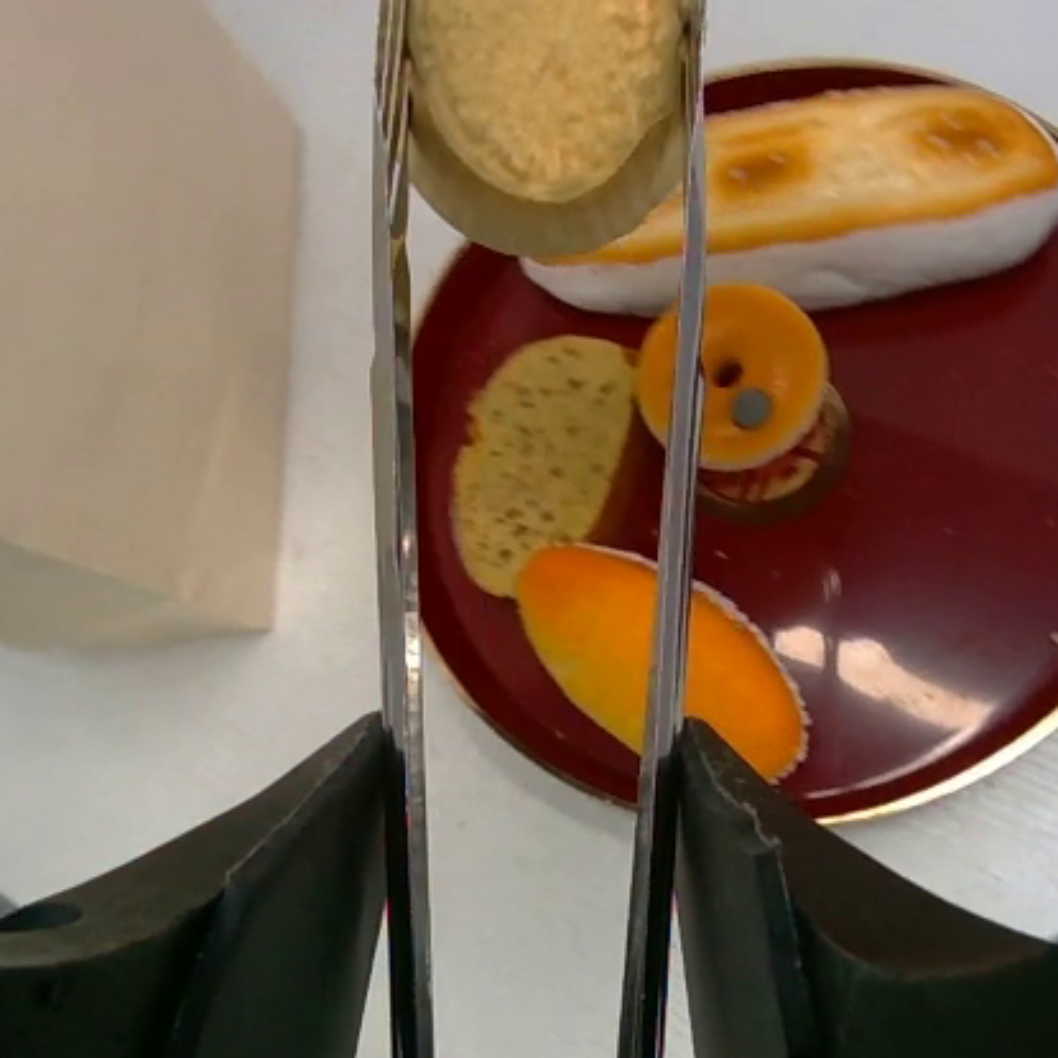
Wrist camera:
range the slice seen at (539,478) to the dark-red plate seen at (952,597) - 16.1 centimeters
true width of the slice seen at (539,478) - 6.8 centimeters
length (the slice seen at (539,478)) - 10.7 centimeters
